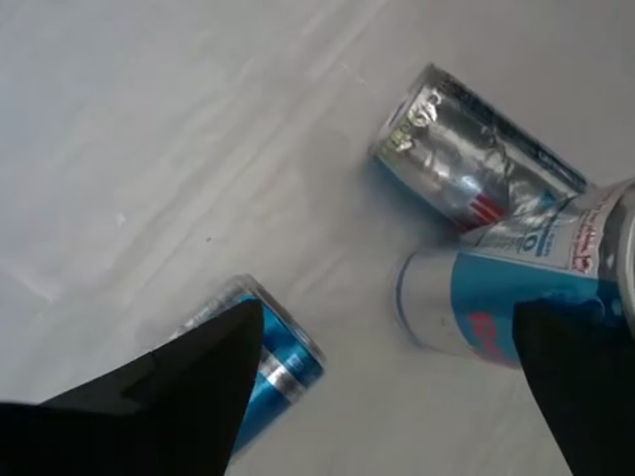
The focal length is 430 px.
point (568, 78) depth (from camera) (mm):
245
more remote of point (167, 61) and point (480, 142):
point (167, 61)
depth at point (304, 267) (mm):
196
more remote of point (196, 278) and point (589, 212):
point (196, 278)
estimated depth of point (87, 377) (mm):
172
true distance point (568, 78) to point (167, 61) (mm):
223
